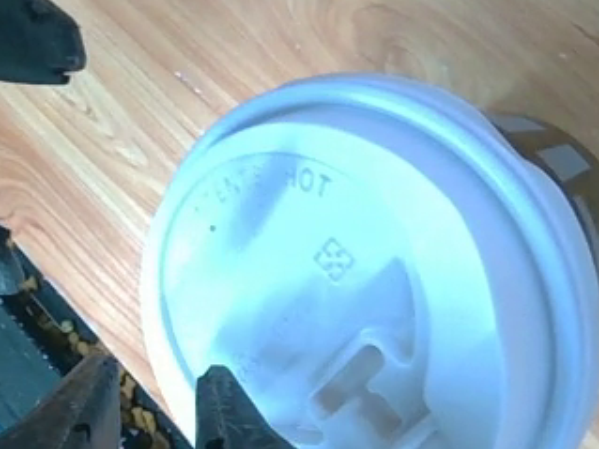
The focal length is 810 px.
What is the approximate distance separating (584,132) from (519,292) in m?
0.10

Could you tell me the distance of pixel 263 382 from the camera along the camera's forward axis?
0.15 m

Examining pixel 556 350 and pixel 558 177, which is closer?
pixel 556 350

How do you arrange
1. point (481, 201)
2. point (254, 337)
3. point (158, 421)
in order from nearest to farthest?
point (481, 201), point (254, 337), point (158, 421)

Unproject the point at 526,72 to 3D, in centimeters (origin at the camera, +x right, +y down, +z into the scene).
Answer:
(5.7, -3.8, 21.9)

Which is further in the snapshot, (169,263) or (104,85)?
(104,85)

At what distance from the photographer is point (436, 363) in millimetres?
128

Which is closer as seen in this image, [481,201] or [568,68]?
[481,201]

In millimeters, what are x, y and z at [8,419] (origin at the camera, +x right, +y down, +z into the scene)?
(-144, 97, 380)

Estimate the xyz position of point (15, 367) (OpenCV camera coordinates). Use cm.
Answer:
(-13.6, 6.8, 36.9)

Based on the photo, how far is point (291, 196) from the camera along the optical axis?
0.14 m

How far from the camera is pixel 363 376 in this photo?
0.447ft

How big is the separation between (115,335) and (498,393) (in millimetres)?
230

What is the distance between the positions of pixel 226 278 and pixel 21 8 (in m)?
0.06

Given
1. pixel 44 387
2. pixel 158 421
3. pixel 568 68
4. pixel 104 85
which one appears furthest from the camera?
pixel 44 387

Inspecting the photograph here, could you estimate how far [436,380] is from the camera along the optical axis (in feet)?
0.42

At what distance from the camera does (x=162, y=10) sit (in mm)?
280

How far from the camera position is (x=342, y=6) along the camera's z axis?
0.24 m

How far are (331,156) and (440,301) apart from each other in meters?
0.03

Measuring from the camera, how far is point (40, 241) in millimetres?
341

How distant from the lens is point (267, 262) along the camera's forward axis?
0.14 meters

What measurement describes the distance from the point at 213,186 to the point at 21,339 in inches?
9.86

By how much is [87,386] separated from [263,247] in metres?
0.04
